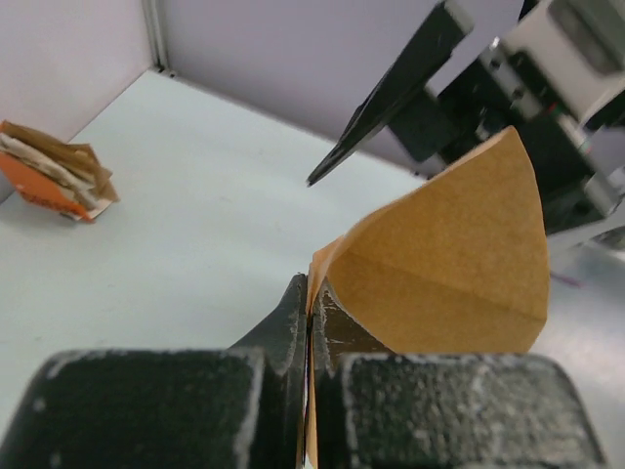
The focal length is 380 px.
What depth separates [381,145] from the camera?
0.863 meters

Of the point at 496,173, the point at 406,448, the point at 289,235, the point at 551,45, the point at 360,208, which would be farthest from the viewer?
the point at 360,208

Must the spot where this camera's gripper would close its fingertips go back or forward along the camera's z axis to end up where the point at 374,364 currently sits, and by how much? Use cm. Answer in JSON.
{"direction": "back", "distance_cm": 11.5}

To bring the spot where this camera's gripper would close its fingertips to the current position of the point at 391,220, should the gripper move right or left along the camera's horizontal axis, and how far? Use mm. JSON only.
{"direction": "right", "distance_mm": 29}

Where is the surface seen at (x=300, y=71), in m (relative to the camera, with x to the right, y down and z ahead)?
(-0.033, -0.350, 0.805)

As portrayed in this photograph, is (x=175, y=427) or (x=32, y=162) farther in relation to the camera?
(x=32, y=162)

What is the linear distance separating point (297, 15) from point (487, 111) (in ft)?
2.009

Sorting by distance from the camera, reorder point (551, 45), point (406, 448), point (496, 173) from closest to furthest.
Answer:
point (406, 448)
point (496, 173)
point (551, 45)

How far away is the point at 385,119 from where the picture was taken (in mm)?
232

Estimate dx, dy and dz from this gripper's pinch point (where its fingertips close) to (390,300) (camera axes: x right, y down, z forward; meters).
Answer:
(0.029, 0.006, -0.009)

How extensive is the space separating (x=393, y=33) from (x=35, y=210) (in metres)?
0.686

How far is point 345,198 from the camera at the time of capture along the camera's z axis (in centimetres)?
76.5

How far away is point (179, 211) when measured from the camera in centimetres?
67.7

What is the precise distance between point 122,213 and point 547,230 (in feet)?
2.107

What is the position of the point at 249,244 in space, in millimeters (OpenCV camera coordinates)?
(-116, 13, 670)

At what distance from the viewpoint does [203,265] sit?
633 mm

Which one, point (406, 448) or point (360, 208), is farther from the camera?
point (360, 208)

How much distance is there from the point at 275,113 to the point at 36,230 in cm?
54.7

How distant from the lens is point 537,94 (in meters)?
0.199

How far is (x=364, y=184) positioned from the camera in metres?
0.796

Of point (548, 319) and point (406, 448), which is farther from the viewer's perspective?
point (548, 319)

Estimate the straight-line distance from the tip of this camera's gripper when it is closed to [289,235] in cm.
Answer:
54.8

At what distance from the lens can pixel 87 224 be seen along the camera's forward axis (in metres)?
0.630

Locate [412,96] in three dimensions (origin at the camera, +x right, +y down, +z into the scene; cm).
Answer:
(5.9, -8.6, 23.2)

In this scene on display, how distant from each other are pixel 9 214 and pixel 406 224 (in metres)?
0.713

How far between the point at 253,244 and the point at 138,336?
0.760ft

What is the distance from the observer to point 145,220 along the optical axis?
25.78 inches
